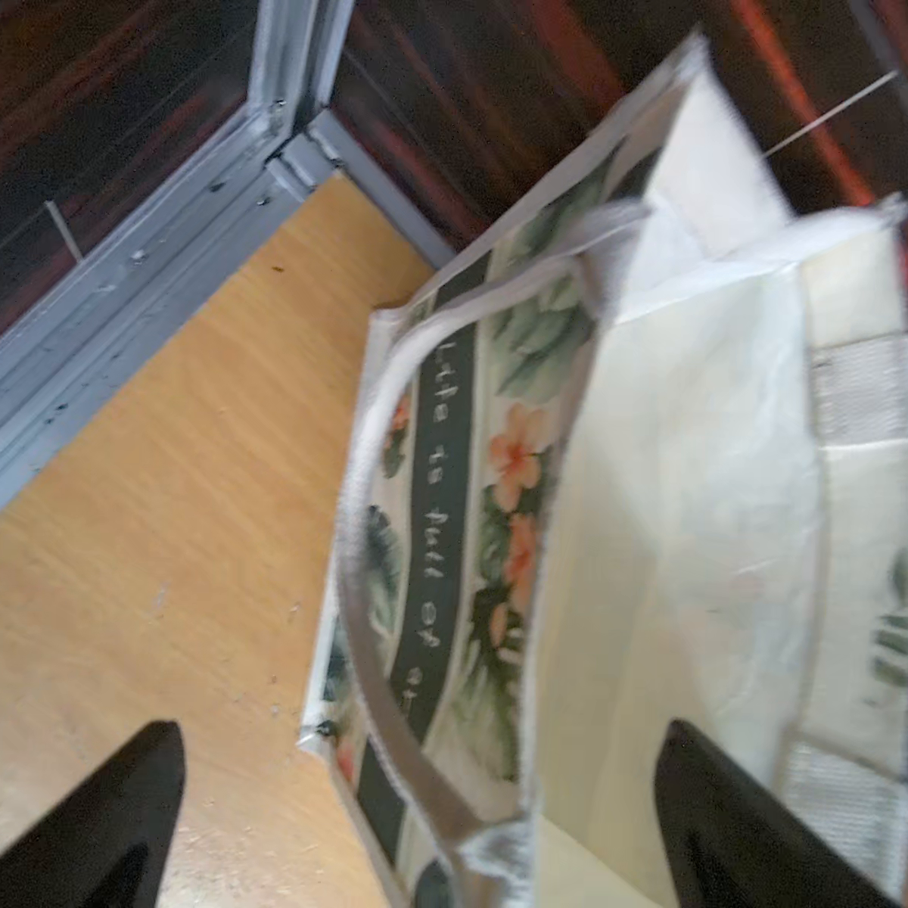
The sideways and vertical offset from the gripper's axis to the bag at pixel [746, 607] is 16.4 cm right and 8.2 cm down.
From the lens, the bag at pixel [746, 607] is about 24.4 cm away.
